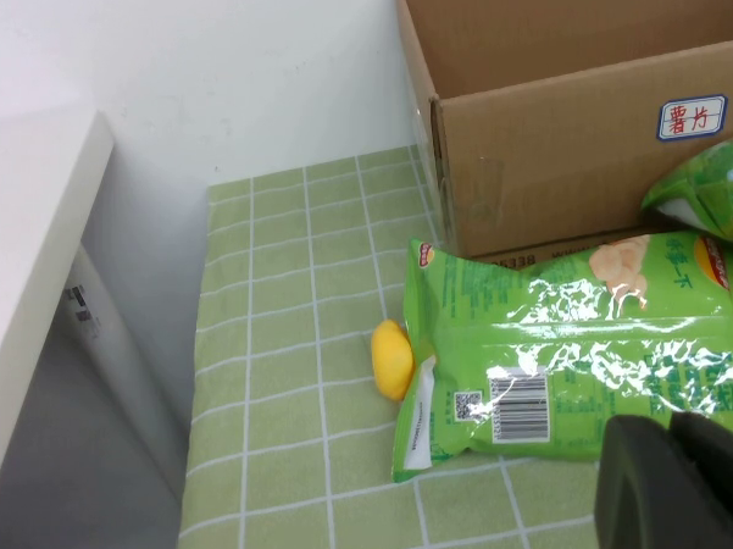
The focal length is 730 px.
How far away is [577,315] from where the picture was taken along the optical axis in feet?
1.241

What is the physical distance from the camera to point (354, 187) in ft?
2.120

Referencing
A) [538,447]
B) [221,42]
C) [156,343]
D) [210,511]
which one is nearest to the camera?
[538,447]

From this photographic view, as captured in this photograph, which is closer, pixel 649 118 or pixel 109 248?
pixel 649 118

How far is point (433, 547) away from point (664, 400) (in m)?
0.137

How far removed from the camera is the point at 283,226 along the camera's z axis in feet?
2.033

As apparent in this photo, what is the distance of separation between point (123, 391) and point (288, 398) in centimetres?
33.3

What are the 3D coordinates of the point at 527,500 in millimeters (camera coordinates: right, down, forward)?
(85, 120, 389)

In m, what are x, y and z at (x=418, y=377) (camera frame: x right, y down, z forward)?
(0.028, 0.056, 0.396)

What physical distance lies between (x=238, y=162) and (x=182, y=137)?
5.4 centimetres

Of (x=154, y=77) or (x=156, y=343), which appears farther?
(x=156, y=343)

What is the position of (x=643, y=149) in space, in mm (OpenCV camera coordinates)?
(163, -74, 438)

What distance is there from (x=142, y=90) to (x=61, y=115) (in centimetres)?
8.5

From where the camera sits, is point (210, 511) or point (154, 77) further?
point (154, 77)

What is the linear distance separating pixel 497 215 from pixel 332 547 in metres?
0.218

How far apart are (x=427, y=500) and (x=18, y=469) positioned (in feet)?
2.222

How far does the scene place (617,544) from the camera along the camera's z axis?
0.102 meters

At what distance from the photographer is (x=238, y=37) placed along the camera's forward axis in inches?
23.95

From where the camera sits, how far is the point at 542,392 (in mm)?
369

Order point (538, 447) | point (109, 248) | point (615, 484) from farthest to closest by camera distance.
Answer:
point (109, 248), point (538, 447), point (615, 484)

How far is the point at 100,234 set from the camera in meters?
0.723

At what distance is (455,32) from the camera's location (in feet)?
1.974

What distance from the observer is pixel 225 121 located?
65.4 cm
